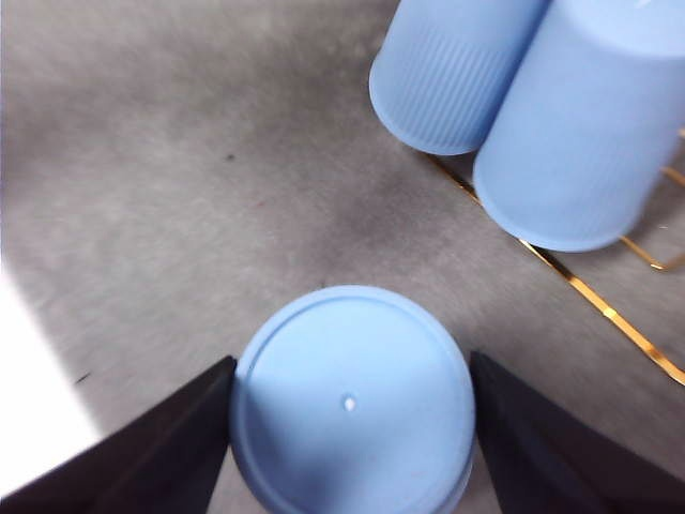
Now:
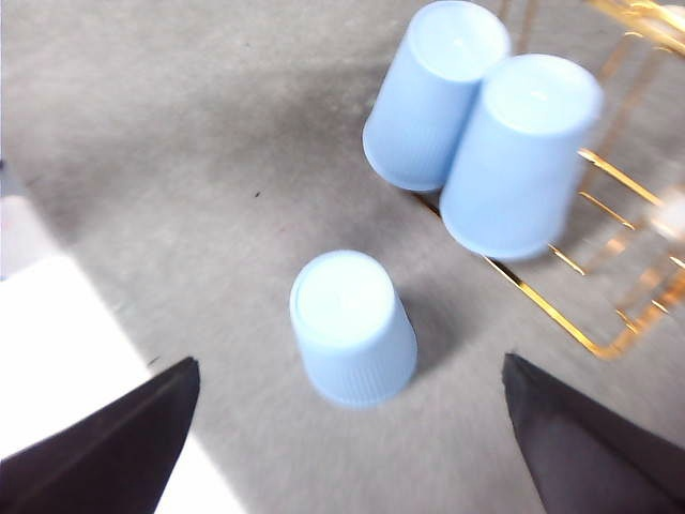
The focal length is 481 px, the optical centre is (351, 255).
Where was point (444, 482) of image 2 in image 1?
out of view
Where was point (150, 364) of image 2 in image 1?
[78, 382]
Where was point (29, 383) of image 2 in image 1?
out of view
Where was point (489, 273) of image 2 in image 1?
[532, 264]
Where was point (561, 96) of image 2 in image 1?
out of view
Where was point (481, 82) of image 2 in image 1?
out of view
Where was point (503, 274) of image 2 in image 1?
[553, 270]
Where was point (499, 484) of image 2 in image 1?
out of view
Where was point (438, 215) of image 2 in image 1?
[465, 188]
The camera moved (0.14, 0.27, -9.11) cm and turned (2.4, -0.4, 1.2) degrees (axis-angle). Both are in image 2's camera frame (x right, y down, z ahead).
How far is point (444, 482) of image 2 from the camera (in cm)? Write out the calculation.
Same point in image 1: out of view, so can't triangulate
Estimated depth ≈ 30.7 cm
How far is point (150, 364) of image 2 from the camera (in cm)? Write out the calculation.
Same point in image 1: (78, 382)
Lens distortion: small
With the camera's turn undone = (78, 382) rotated by (-2.4, 0.4, -1.2) degrees = (82, 409)
Shift in x = 82 - 150 = -68 px
Pixels from centre = 82 - 351 = -269 px
Depth = (focal length × move right - pixels from centre × move ahead) / shift = (481 × 0.14 - (-269) × (-9.11)) / (-68) = (67.34 - 2450.59) / (-68) = -2383.25 / (-68) = 35.0 cm
